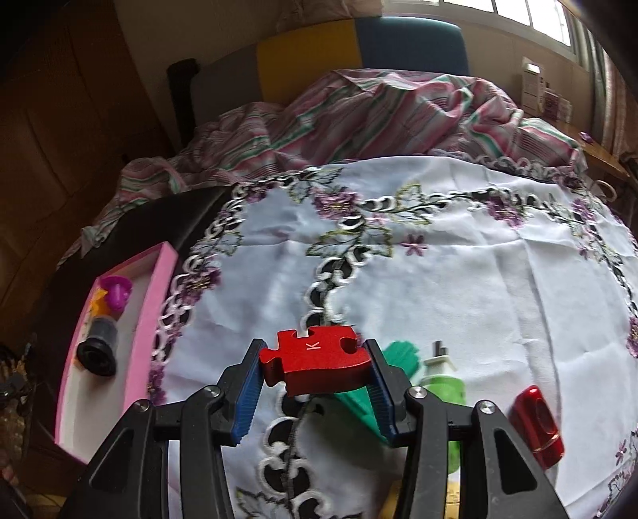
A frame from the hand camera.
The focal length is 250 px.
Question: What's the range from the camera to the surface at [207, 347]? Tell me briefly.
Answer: Roughly 8.5 inches from the viewpoint.

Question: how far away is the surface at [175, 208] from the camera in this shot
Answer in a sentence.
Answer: The camera is 17.8 inches from the surface at [175, 208].

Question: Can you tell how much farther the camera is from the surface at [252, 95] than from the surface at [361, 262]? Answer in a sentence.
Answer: The surface at [252, 95] is farther by 19.0 inches.

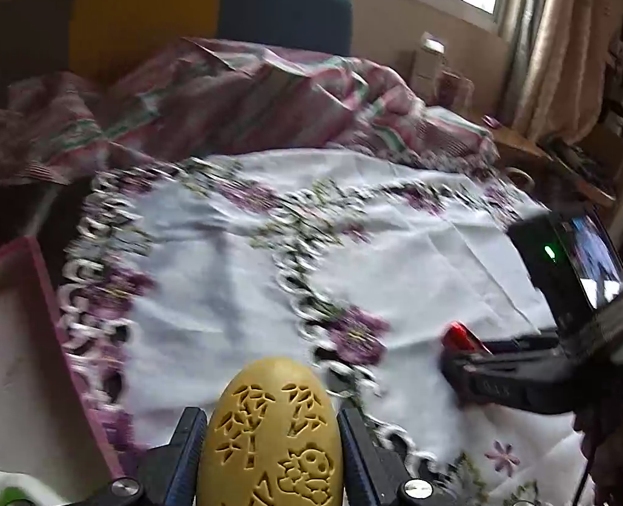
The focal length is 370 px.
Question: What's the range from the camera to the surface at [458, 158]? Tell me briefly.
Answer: Roughly 25.2 inches from the viewpoint.

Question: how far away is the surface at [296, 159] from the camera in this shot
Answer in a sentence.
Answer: The camera is 19.7 inches from the surface at [296, 159].

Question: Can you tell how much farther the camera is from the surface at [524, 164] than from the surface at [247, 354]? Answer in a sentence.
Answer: The surface at [524, 164] is farther by 32.7 inches.

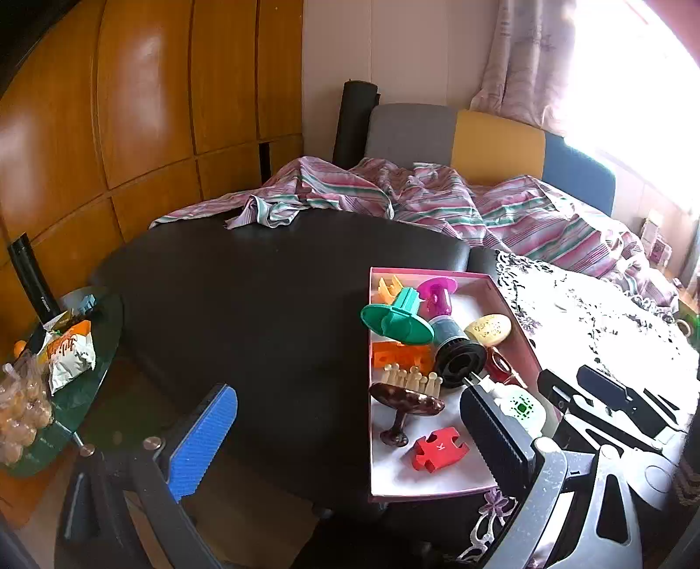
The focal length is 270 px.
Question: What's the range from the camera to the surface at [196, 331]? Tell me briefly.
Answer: Roughly 12.8 inches from the viewpoint.

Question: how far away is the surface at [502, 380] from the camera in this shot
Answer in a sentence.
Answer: The camera is 9.4 inches from the surface at [502, 380].

